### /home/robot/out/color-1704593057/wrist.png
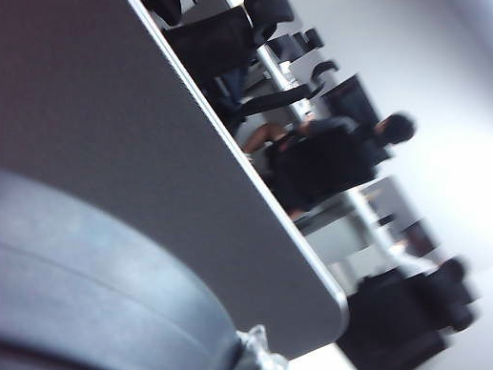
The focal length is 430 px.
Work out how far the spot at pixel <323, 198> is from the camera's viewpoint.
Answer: 3.13 m
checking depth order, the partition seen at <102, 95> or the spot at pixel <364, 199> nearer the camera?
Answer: the partition seen at <102, 95>
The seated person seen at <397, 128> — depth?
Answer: 2.71 m
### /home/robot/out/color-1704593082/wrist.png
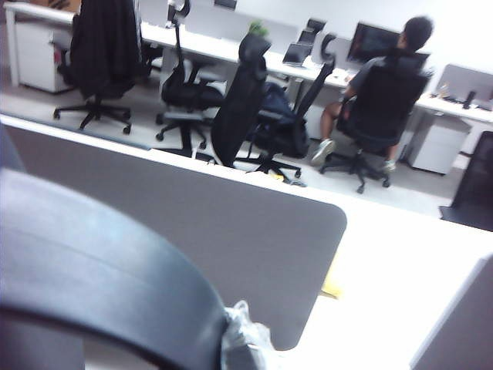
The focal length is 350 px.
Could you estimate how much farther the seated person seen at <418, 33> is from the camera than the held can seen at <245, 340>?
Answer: 2.41 m
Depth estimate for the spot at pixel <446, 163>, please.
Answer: 3.75 m
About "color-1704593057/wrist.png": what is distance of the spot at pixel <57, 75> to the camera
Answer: 0.31 m
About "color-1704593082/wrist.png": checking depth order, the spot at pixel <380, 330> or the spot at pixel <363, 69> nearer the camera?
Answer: the spot at pixel <380, 330>
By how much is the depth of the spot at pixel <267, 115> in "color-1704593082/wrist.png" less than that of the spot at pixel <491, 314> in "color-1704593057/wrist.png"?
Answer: 1.12 m
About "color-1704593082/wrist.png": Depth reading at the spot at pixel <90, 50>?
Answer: 2.65 m
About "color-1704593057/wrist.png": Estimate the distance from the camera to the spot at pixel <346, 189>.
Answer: 3.04 m
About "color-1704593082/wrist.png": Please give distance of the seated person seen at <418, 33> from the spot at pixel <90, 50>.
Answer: 2.41 m
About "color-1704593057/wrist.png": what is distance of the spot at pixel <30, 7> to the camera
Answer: 0.30 m
